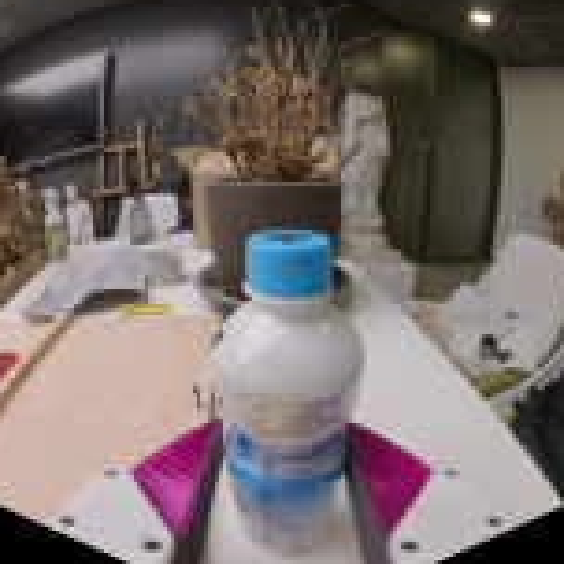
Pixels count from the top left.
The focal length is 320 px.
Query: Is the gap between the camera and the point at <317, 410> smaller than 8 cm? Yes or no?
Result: No
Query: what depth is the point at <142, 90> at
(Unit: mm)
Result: About 2049 mm
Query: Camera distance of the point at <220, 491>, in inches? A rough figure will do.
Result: About 8 in
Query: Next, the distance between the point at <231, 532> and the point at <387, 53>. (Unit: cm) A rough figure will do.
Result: About 348 cm
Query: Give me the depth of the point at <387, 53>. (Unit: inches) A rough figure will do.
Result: About 96 in
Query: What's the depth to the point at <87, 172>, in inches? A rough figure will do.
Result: About 87 in
